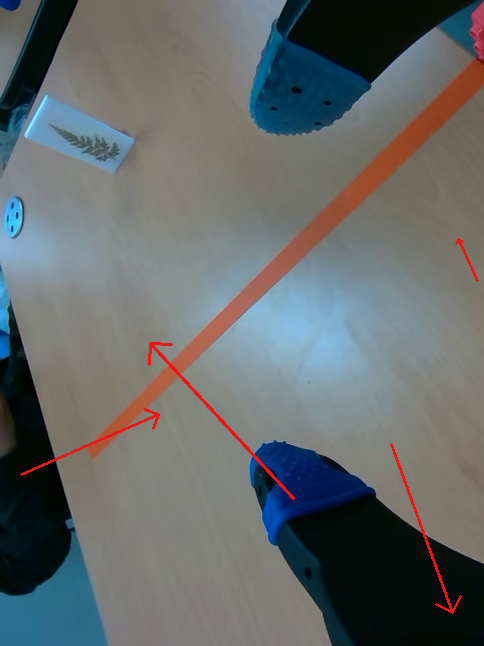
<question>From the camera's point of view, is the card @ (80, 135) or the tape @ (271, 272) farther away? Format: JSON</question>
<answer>{"value": "card"}</answer>
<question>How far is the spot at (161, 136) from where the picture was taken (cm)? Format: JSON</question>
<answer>{"value_cm": 47.1}</answer>
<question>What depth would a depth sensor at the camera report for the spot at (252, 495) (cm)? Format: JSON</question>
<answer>{"value_cm": 37.3}</answer>
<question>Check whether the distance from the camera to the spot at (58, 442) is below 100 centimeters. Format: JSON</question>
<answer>{"value": true}</answer>
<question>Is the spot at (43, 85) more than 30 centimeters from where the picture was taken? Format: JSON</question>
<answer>{"value": true}</answer>
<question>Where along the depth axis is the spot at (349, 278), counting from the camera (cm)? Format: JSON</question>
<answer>{"value_cm": 32.2}</answer>
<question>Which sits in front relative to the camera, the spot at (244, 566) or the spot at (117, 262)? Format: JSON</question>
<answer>{"value": "spot at (244, 566)"}</answer>
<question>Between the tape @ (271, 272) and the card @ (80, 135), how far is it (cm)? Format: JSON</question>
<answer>{"value_cm": 30.1}</answer>
